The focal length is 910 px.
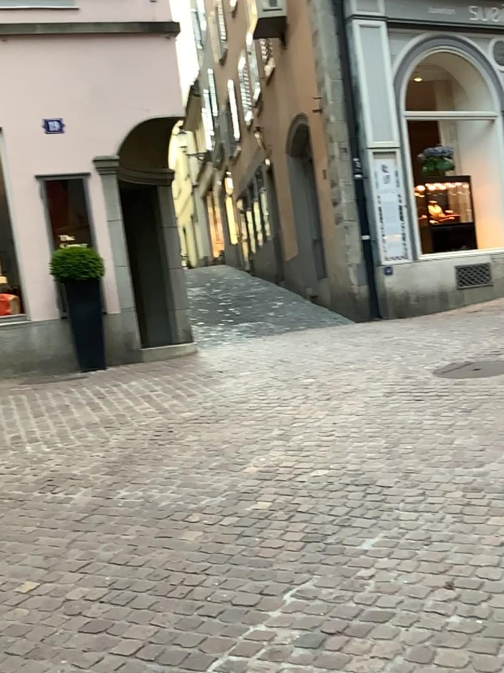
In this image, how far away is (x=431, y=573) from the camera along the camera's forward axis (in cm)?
326

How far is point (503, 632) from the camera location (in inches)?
107

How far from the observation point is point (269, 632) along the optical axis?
2.97 metres

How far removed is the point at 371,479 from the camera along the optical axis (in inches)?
178

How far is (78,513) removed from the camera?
461 cm

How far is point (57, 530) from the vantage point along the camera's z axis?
4379 millimetres

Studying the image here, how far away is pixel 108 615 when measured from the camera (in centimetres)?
330

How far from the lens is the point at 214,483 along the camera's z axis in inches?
189
